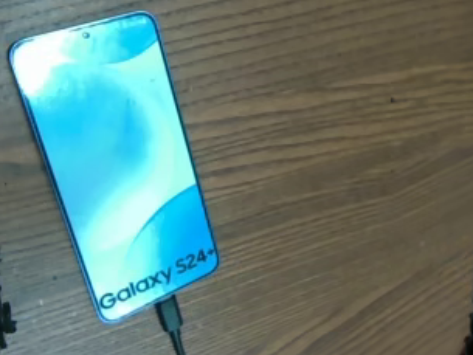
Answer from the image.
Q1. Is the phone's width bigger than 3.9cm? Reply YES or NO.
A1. YES

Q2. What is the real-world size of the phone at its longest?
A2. 15.6cm

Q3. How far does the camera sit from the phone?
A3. 25.5cm

